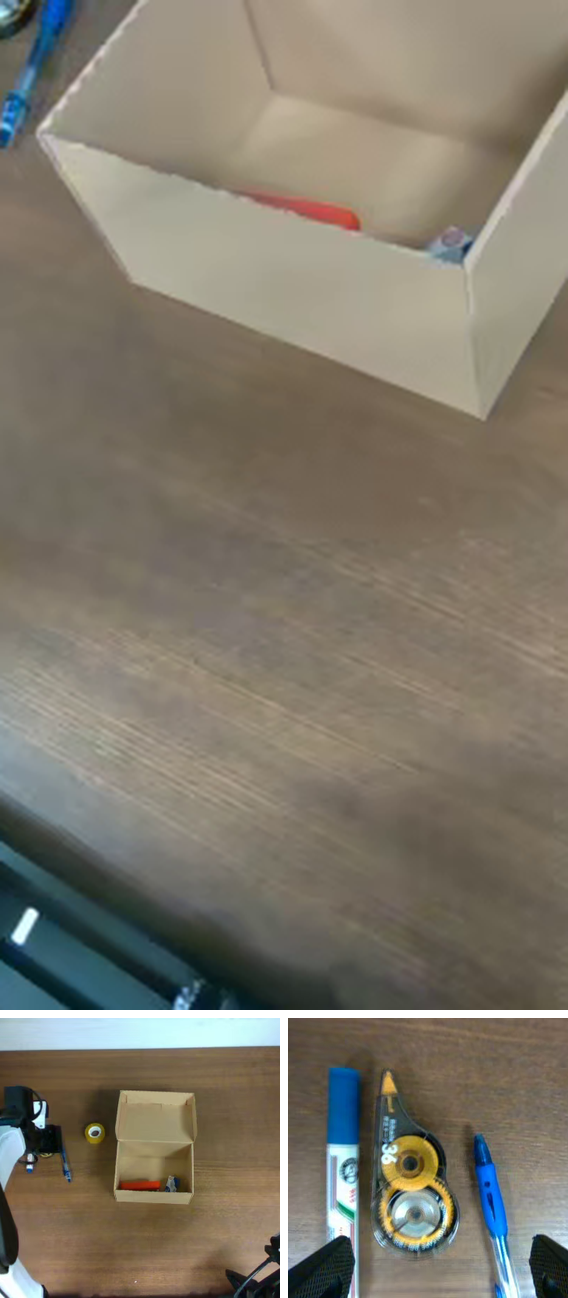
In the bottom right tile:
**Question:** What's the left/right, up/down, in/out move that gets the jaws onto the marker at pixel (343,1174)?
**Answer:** left 51 mm / up 8 mm / forward 42 mm

